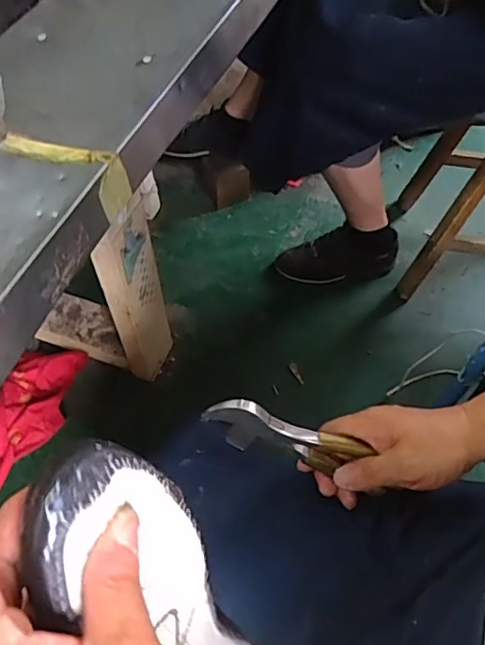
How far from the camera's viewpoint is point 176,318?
4.021ft

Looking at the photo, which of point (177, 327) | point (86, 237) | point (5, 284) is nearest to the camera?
point (5, 284)

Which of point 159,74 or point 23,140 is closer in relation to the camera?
point 23,140

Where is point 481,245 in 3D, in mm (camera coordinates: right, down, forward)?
(470, -152, 1125)

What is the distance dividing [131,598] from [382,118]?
886mm

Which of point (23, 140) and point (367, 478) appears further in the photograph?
point (23, 140)

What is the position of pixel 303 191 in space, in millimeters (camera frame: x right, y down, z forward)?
(153, -333, 1425)

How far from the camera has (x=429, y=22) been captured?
843 mm

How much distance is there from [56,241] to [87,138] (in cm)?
12.1

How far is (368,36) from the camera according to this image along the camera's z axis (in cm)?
84.2

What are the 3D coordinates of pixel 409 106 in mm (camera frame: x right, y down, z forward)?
(267, -347, 912)

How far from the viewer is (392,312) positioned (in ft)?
4.04

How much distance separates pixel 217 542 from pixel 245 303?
80.4cm

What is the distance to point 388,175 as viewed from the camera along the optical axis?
1.53 m

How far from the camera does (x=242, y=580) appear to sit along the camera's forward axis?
1.522 feet

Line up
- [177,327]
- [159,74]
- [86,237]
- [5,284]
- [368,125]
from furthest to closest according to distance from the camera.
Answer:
[177,327] > [368,125] > [159,74] > [86,237] > [5,284]

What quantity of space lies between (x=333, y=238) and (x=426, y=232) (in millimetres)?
268

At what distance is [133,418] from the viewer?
3.681ft

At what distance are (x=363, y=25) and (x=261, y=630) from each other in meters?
0.81

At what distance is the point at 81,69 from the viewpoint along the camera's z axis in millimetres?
583

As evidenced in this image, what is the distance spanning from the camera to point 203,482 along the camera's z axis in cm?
50.2

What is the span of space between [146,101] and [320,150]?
20.11 inches
